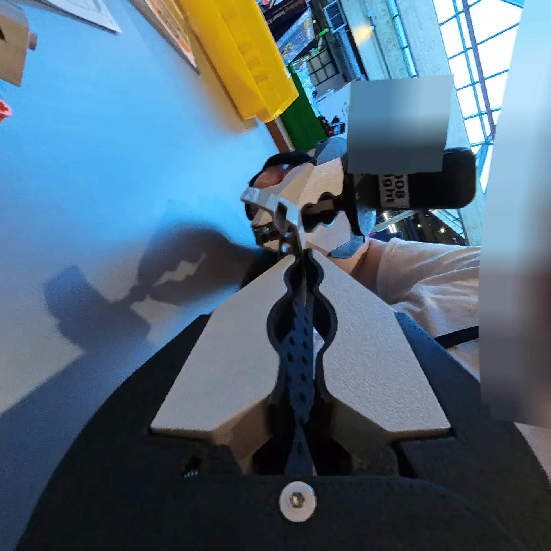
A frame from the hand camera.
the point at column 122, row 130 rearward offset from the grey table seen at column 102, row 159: 31 mm
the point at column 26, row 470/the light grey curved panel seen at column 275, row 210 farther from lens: the light grey curved panel seen at column 275, row 210
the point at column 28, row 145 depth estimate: 152 mm
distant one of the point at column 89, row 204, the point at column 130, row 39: the point at column 130, row 39
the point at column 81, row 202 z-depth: 164 mm
